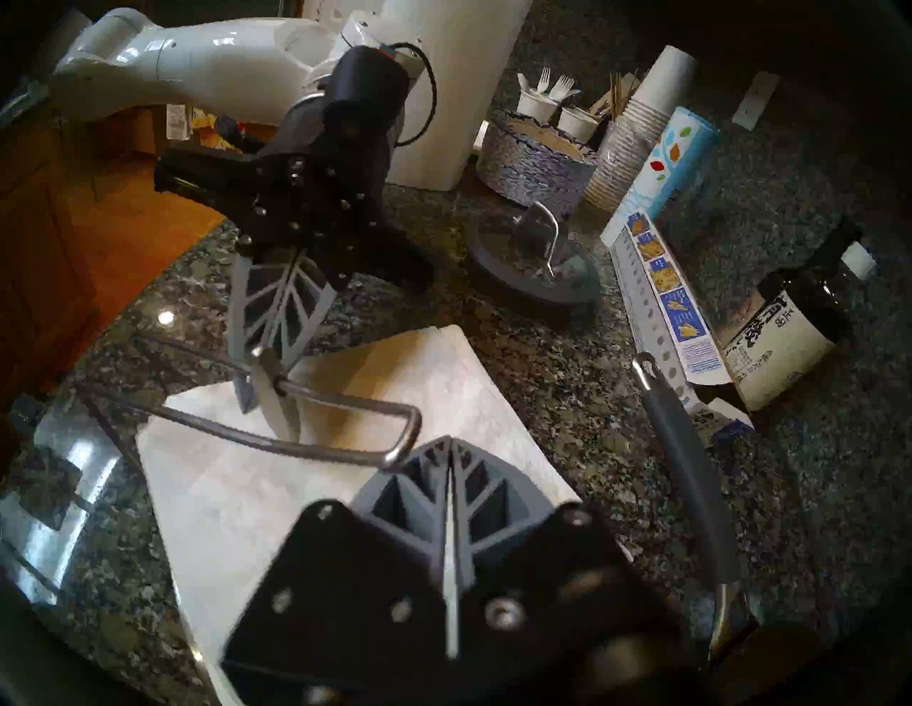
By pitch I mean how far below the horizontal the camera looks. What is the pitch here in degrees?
46 deg
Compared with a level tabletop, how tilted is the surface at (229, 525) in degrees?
16 deg
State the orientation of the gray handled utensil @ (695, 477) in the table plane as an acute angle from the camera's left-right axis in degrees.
71 deg
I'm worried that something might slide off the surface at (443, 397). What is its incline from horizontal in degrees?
14 deg
